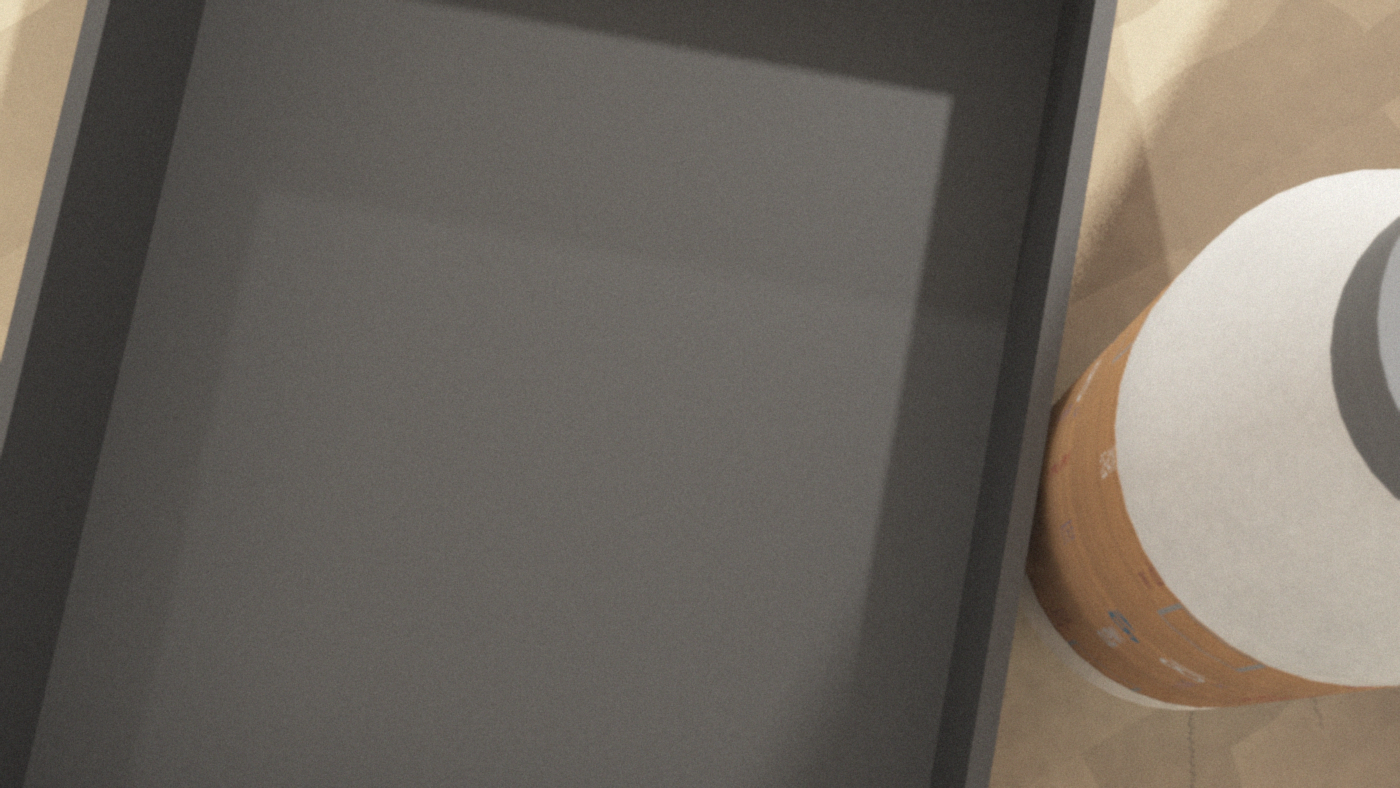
**Question:** depth from camera for the surface at (576, 425)
(in cm)
**Answer:** 31.0

**Question:** What depth would a depth sensor at the camera report for the surface at (509, 650)? (in cm)
**Answer:** 30.5

**Question:** How far apart, point to point, are the surface at (1129, 406) and the surface at (509, 650)? (in cm)
**Answer:** 11.3

